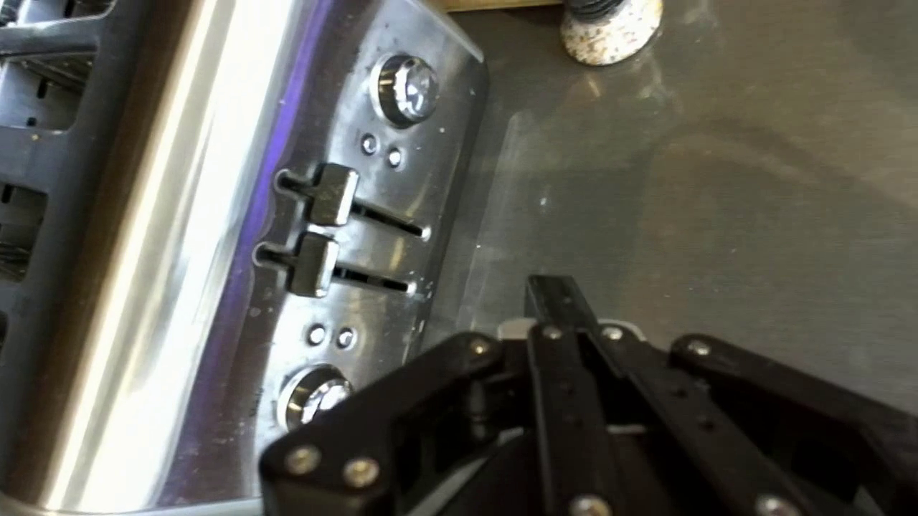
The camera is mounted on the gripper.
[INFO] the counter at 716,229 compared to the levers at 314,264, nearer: The levers.
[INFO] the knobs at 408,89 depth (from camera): 27.6cm.
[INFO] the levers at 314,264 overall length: 2.9cm.
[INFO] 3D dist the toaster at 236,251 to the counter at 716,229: 24.1cm.
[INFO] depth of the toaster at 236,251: 22.4cm.
